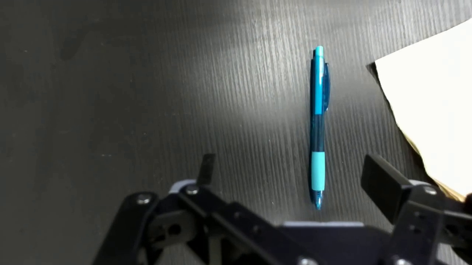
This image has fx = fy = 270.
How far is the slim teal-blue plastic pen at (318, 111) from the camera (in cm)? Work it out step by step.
Physical size ≈ 13.8 cm
Opposite edges: (317, 209), (320, 46)
Size in the image = √((320 - 317)² + (209 - 46)²) = 163 px
Distance from the camera = focal length · physical size / size in the image = 270 · 13.8 / 163 = 22.9 cm
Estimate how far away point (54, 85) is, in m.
0.21
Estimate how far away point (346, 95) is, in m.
0.23
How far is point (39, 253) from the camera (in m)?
0.21
